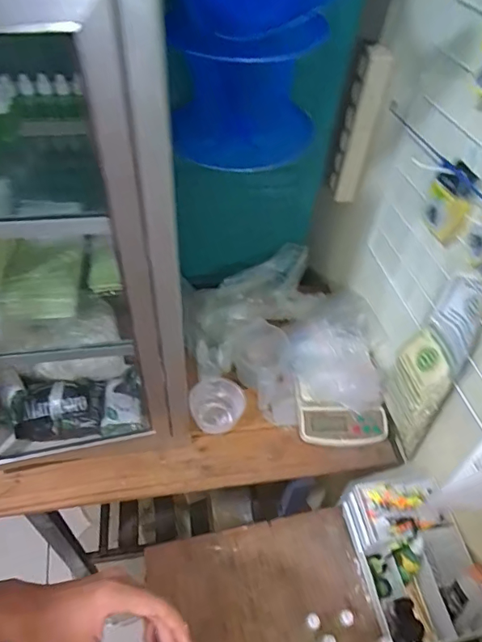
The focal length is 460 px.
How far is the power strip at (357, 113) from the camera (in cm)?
79.2
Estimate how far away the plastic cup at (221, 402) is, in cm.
82.7
